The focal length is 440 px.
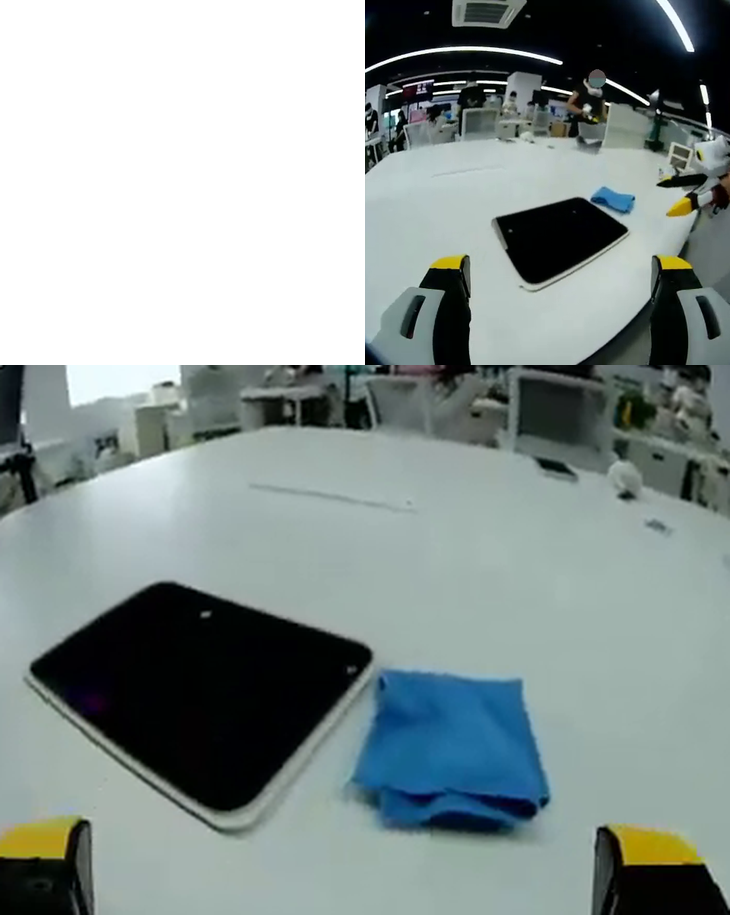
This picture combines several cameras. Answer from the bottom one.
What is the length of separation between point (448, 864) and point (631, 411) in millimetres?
3635

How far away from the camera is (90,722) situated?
0.763 feet

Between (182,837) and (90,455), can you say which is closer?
(182,837)

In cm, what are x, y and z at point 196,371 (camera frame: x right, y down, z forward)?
(-155.8, -257.7, 342.5)

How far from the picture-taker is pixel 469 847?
0.626ft

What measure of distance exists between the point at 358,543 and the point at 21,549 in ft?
1.60

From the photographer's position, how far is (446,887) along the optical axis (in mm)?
173

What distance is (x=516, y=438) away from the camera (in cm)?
170.4

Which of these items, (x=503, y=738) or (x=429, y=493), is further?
(x=429, y=493)

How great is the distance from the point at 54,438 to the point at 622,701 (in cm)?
580.3

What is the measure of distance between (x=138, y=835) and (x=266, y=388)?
4488 millimetres

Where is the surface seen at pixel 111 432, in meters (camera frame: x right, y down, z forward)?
(-3.192, -2.672, 4.490)

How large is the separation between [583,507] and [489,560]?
0.34 metres

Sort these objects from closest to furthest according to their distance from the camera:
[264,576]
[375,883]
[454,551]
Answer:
[375,883]
[264,576]
[454,551]

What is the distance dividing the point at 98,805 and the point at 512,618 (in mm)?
333

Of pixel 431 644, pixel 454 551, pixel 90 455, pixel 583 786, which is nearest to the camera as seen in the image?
pixel 583 786

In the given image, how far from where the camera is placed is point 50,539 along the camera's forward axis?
19.96 inches

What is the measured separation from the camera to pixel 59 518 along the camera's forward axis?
1.921 feet

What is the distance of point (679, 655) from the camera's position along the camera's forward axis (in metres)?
0.32

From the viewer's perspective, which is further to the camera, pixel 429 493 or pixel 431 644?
pixel 429 493

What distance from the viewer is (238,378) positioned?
364.2 cm

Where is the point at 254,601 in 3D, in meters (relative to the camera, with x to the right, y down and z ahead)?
(-0.094, -0.033, 0.366)

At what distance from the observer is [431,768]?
0.21 meters
